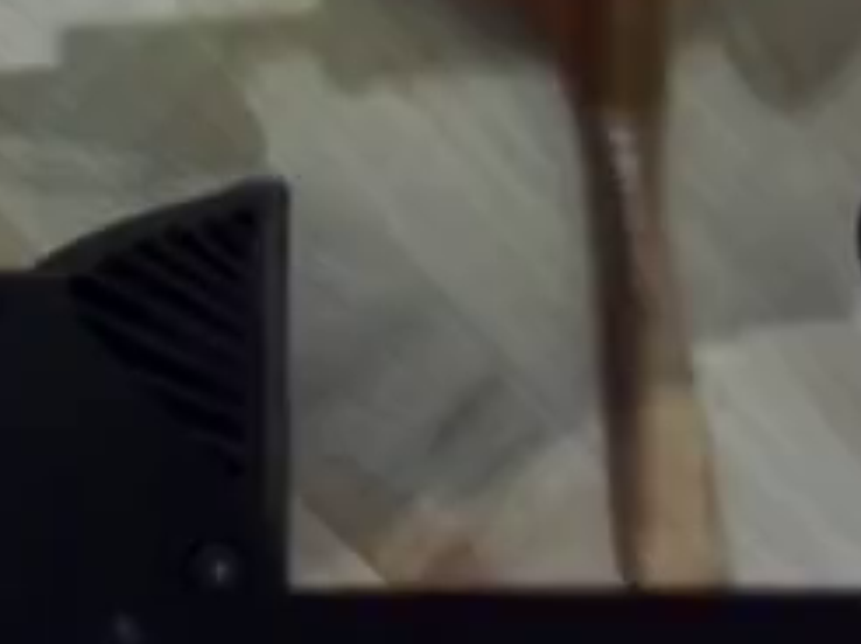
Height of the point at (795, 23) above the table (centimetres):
0
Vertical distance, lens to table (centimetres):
19
